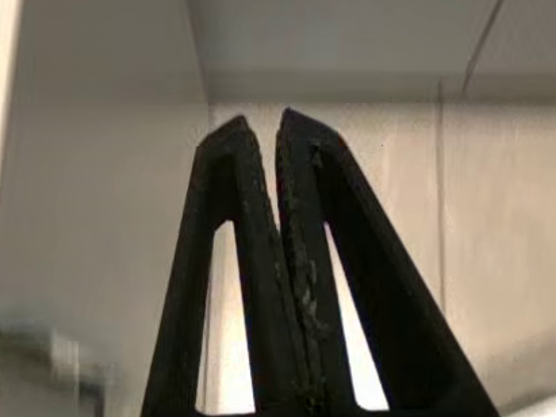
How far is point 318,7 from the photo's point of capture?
0.871 meters

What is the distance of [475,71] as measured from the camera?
0.996 meters

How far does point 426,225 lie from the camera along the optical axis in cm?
104.0

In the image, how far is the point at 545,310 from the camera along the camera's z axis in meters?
1.004

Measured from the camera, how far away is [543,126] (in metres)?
1.068

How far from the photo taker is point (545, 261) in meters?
1.021

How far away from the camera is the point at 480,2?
86.4 cm

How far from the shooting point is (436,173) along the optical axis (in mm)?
1054

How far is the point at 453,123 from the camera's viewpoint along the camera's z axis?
1.073 meters
